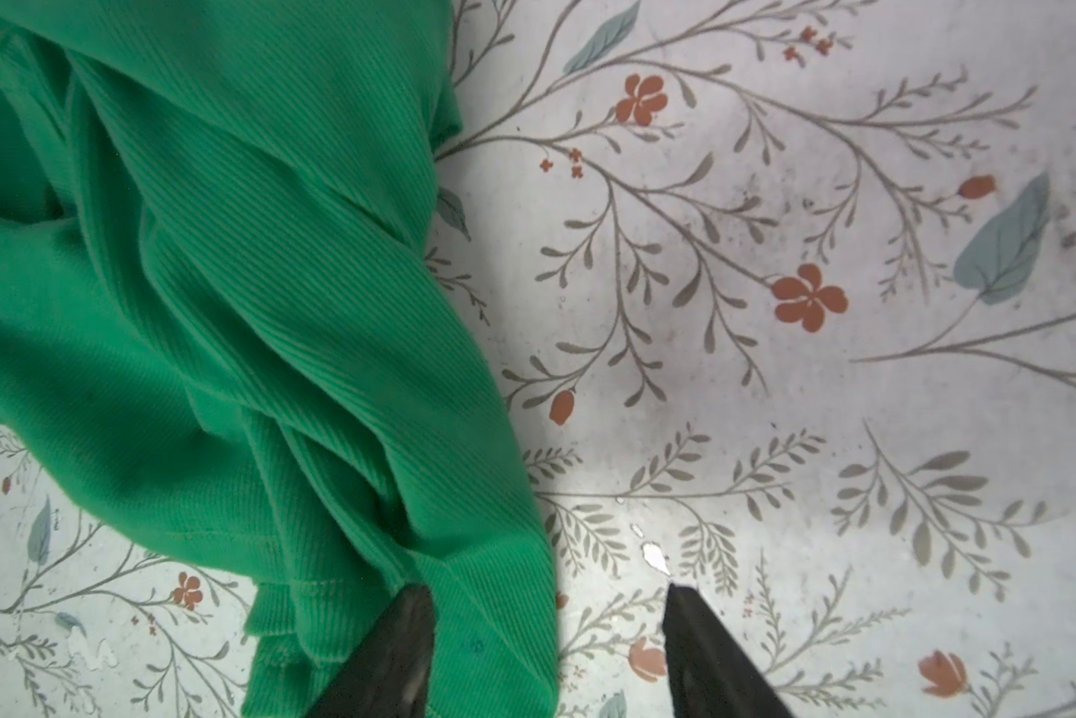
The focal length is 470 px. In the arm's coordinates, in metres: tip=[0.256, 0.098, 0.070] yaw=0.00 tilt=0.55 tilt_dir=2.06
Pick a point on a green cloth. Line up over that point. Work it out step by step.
Green cloth: at (180, 113)
Going straight down, the gripper lands at: (595, 513)
Error right in the picture ~ -0.086 m
Error up in the picture ~ 0.102 m
Picture right, in the arm's axes = (cos(yaw), sin(yaw)) = (cos(0.00), sin(0.00)) = (1.000, 0.000)
Picture up, in the arm's axes = (-sin(yaw), cos(yaw)) = (0.000, 1.000)
Move = error right * picture right + error up * picture up = -0.086 * (1.000, 0.000) + 0.102 * (0.000, 1.000) = (-0.086, 0.102) m
Goal = tip + move = (0.256, 0.098) + (-0.086, 0.102) = (0.170, 0.200) m
Distance to move = sqrt((-0.086)**2 + 0.102**2) = 0.133 m
Lined up before the move (within 0.02 m)? 0.133 >= 0.02, so no
